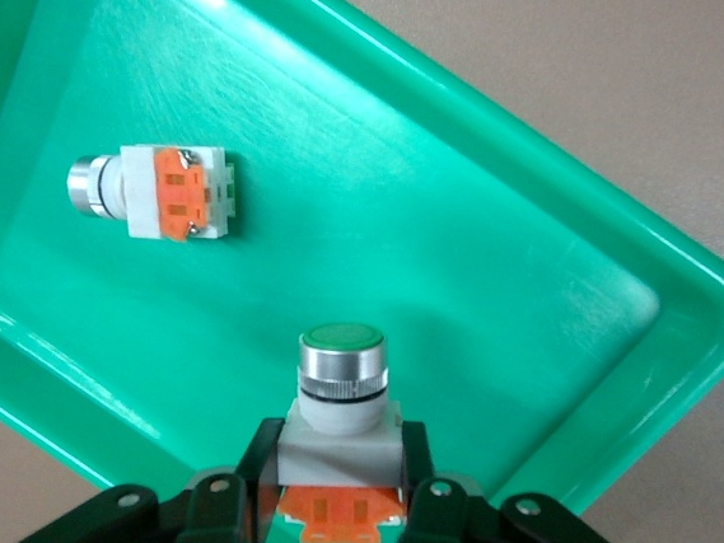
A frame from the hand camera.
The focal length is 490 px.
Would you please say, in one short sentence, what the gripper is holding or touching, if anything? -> The gripper is holding a push button with a green top, a silver ring and a white-and-orange body.
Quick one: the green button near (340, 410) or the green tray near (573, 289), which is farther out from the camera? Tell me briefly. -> The green tray, by depth.
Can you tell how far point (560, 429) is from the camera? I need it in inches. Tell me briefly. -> I'd estimate 8.6 inches.
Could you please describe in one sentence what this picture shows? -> A black gripper holds a push button with a green top over a green tray, in which another push button with a white-and-orange body is lying on its side.
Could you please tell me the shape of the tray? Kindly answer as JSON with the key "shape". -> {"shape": "rectangular"}
